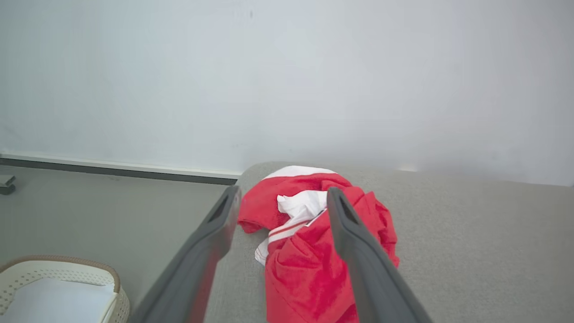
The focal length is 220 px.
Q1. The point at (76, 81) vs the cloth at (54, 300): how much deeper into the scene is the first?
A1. About 14.7 cm.

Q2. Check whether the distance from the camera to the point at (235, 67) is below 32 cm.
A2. Nope.

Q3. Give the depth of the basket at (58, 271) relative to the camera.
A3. About 50.7 cm.

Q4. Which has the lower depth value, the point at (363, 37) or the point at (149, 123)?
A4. The point at (363, 37).

